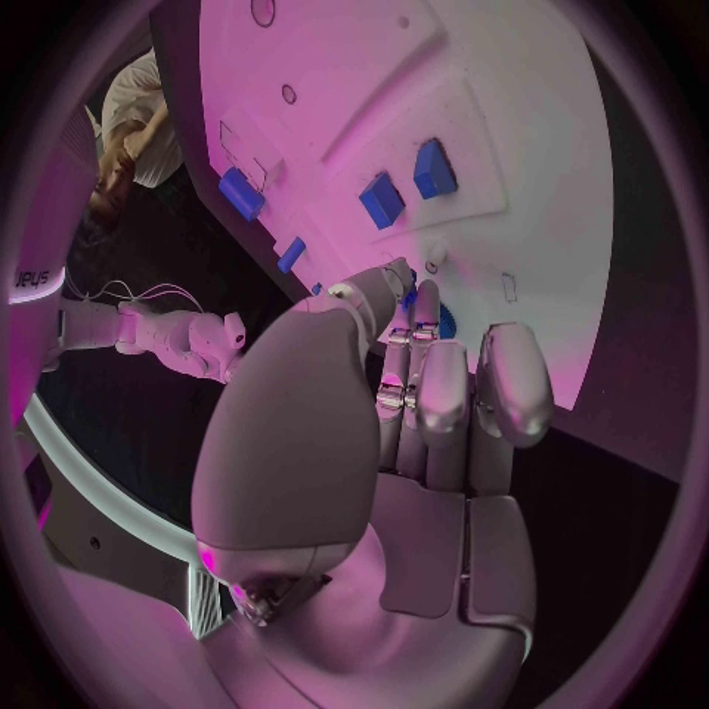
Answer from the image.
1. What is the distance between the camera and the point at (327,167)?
12.5 cm.
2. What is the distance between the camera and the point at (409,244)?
13.6 cm.
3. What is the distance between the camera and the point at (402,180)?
9.3 cm.
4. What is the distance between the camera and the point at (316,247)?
21.4 cm.
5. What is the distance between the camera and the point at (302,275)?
31.0 cm.
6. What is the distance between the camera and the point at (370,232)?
14.5 cm.
